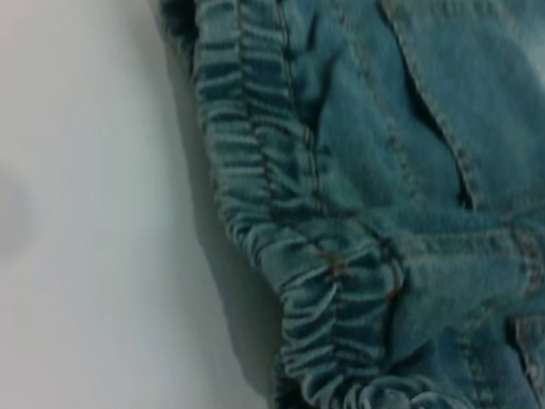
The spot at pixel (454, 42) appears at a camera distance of 40 centimeters.
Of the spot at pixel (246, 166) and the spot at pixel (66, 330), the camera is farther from the spot at pixel (246, 166).
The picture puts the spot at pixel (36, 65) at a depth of 25 centimeters.
